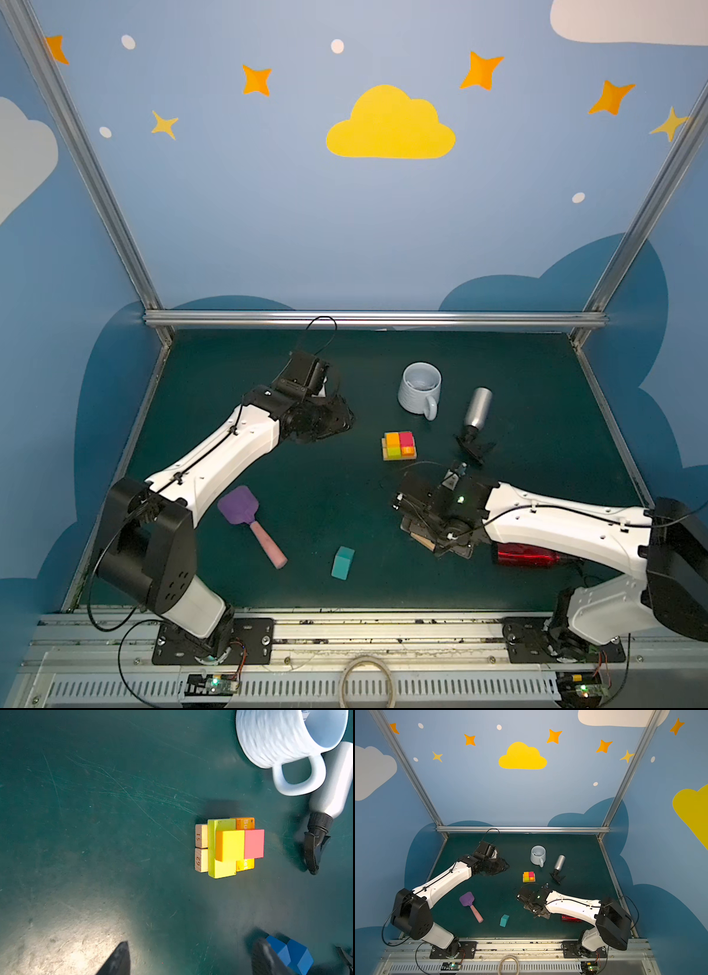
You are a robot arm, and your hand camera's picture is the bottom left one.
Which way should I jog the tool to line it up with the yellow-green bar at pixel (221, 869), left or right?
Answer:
Right
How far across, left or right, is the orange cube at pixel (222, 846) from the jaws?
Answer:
Right: 0.035 metres
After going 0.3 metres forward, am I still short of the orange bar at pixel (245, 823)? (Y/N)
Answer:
N
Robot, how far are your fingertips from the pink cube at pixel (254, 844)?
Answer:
0.177 metres
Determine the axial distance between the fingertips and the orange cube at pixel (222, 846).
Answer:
0.136 metres
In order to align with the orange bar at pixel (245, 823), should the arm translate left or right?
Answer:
Right
